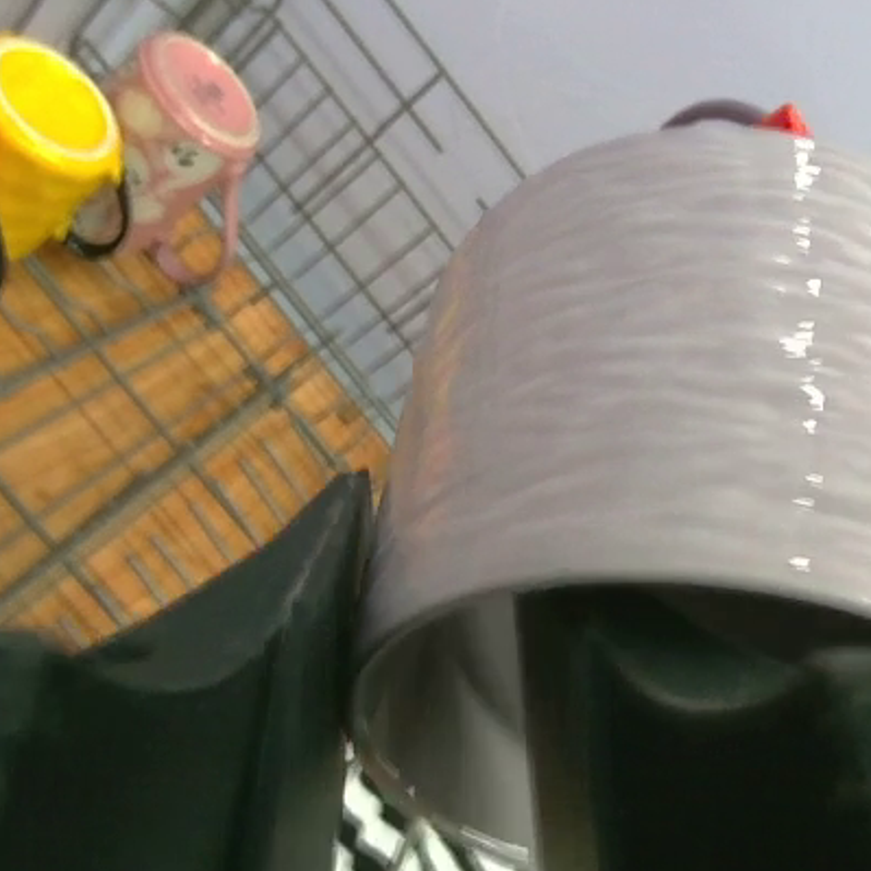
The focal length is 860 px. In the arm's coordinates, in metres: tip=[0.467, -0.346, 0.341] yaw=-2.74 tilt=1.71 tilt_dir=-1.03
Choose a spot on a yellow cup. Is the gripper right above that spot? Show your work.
Yellow cup: at (49, 121)
Where the gripper would land: (439, 497)
Error right in the image ≈ -0.104 m
Error up in the image ≈ 0.304 m
Image right, in the arm's axes = (cos(yaw), sin(yaw)) = (cos(-2.74), sin(-2.74)) = (-0.920, -0.391)
Image up, in the arm's axes = (-sin(yaw), cos(yaw)) = (0.391, -0.920)
Move = error right · image right + error up · image up = -0.104 · (-0.920, -0.391) + 0.304 · (0.391, -0.920) = (0.215, -0.239) m
New position = tip + move = (0.467, -0.346) + (0.215, -0.239) = (0.682, -0.585) m
Length of the move = √(0.215² + (-0.239)²) = 0.321 m
Lined up (within 0.02 m)? 0.321 ≥ 0.02, so no
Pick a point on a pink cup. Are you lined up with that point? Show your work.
Pink cup: at (191, 123)
Where the gripper would land: (439, 497)
Error right in the image ≈ -0.051 m
Error up in the image ≈ 0.353 m
Image right, in the arm's axes = (cos(yaw), sin(yaw)) = (cos(-2.74), sin(-2.74)) = (-0.920, -0.391)
Image up, in the arm's axes = (-sin(yaw), cos(yaw)) = (0.391, -0.920)
Move = error right · image right + error up · image up = -0.051 · (-0.920, -0.391) + 0.353 · (0.391, -0.920) = (0.185, -0.305) m
New position = tip + move = (0.467, -0.346) + (0.185, -0.305) = (0.652, -0.651) m
Length of the move = √(0.185² + (-0.305)²) = 0.357 m
Lined up (within 0.02 m)? 0.357 ≥ 0.02, so no
